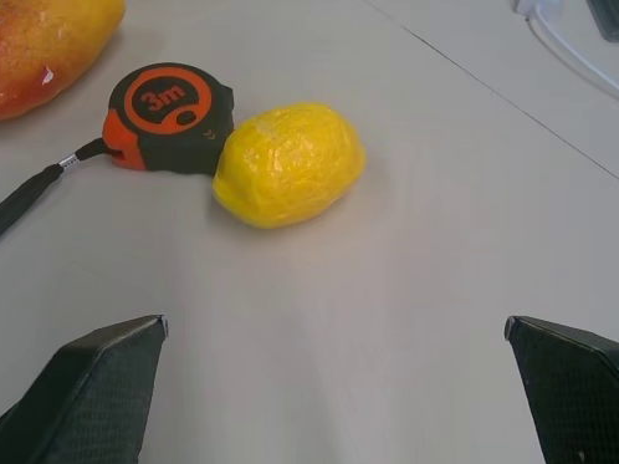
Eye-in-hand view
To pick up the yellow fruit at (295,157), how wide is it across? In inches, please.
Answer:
2.1
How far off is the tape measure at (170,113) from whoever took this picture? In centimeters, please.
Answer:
24.9
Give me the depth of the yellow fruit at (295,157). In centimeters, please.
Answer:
22.1
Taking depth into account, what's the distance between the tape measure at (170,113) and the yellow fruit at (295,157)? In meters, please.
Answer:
0.076
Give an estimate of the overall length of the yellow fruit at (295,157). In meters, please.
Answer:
0.074
